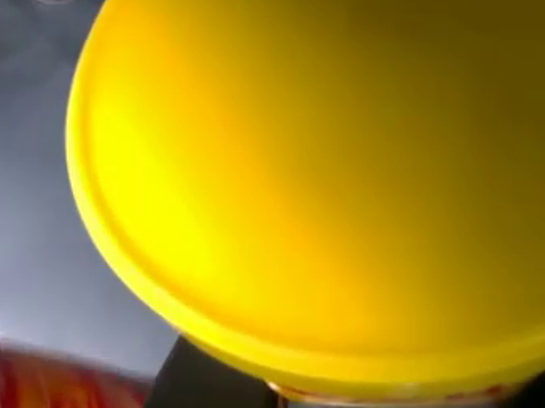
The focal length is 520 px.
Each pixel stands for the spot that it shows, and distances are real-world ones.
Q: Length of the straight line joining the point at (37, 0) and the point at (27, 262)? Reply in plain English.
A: Somewhere around 22.5 cm.
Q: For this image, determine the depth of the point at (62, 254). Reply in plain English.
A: Approximately 33.0 cm.
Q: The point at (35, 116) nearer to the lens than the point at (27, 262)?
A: no
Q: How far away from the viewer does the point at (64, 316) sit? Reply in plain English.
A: Depth: 31.1 cm.
